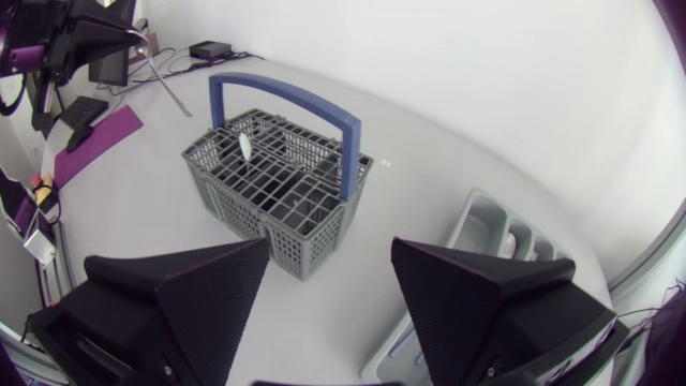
- Pick the nearer of the point at column 382, row 223 and the slim metal utensil at column 176, row 95.
1. the slim metal utensil at column 176, row 95
2. the point at column 382, row 223
- 2
- Need depth of the point at column 337, row 327 from the camera.
1. 10 in
2. 2 in
3. 4 in
4. 6 in
- 1
- nearer the camera? the point at column 262, row 241 or the point at column 448, row 163
1. the point at column 448, row 163
2. the point at column 262, row 241
- 2
- Let me know the depth of the point at column 478, row 79.
1. 5 in
2. 10 in
3. 20 in
- 3
- Give me the range from the camera to the point at column 512, row 169.
1. 38 in
2. 21 in
- 2
- The point at column 346, row 269: more than 6.6 in from the lens or not?
1. No
2. Yes
- 2
